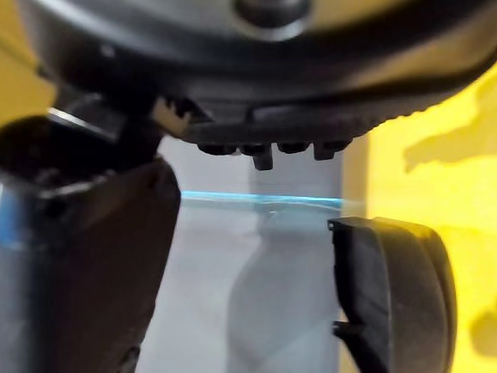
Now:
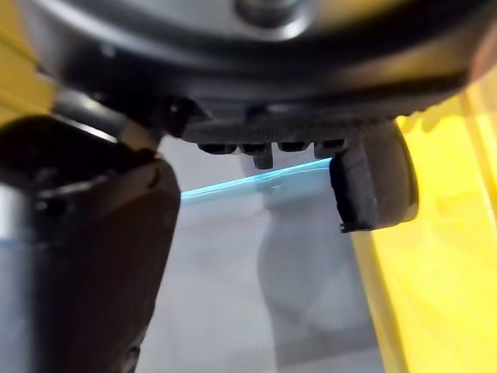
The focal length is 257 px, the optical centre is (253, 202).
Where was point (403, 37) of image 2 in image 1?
on the gripper
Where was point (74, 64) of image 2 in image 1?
on the gripper
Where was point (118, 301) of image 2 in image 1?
on the gripper
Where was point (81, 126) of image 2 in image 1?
moved
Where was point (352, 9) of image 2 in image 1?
moved
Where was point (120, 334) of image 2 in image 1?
on the gripper
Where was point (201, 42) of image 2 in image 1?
on the gripper
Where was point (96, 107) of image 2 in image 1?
moved
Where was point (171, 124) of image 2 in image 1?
on the gripper
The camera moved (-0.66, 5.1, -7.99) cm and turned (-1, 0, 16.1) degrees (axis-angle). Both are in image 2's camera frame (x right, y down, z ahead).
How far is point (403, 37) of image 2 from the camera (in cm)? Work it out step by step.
In image 1: it moves with the camera, so can't triangulate
Estimated depth ≈ 4.4 cm
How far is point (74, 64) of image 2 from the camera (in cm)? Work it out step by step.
In image 1: it moves with the camera, so can't triangulate
Estimated depth ≈ 4.9 cm
